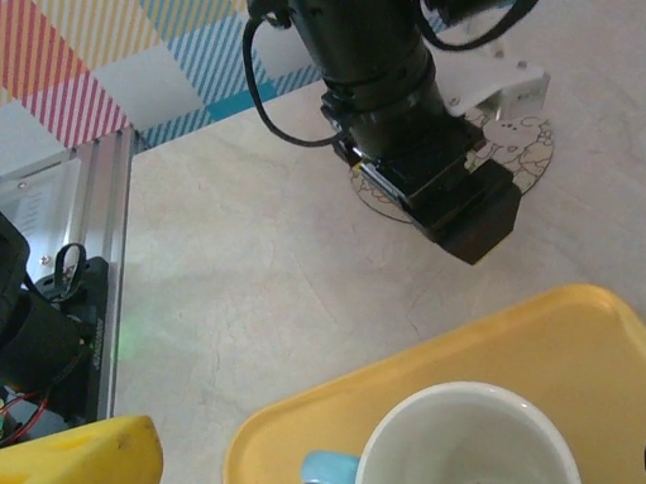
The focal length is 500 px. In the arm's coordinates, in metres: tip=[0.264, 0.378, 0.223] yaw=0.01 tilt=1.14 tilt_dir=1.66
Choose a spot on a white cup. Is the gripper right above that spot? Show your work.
White cup: pixel (465, 471)
Going straight down, the gripper lands: below the picture
Error right in the picture ≈ -0.002 m
Error up in the picture ≈ 0.043 m
Picture right, in the arm's axes = (cos(yaw), sin(yaw)) = (cos(0.01), sin(0.01)) = (1.000, 0.010)
Picture up, in the arm's axes = (-sin(yaw), cos(yaw)) = (-0.010, 1.000)
Move = error right · picture right + error up · picture up = -0.002 · (1.000, 0.010) + 0.043 · (-0.010, 1.000) = (-0.002, 0.043) m
New position = tip + move = (0.264, 0.378) + (-0.002, 0.043) = (0.262, 0.421) m
Length of the move = √((-0.002)² + 0.043²) = 0.043 m
Lined up (within 0.02 m)? 0.043 ≥ 0.02, so no
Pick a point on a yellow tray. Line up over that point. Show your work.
Yellow tray: pixel (572, 349)
Going straight down, the gripper lands: below the picture
Error right in the picture ≈ 0.069 m
Error up in the picture ≈ 0.114 m
Picture right, in the arm's axes = (cos(yaw), sin(yaw)) = (cos(0.01), sin(0.01)) = (1.000, 0.010)
Picture up, in the arm's axes = (-sin(yaw), cos(yaw)) = (-0.010, 1.000)
Move = error right · picture right + error up · picture up = 0.069 · (1.000, 0.010) + 0.114 · (-0.010, 1.000) = (0.068, 0.115) m
New position = tip + move = (0.264, 0.378) + (0.068, 0.115) = (0.332, 0.493) m
Length of the move = √(0.068² + 0.115²) = 0.134 m
Already lined up (within 0.02 m)? 0.134 ≥ 0.02, so no
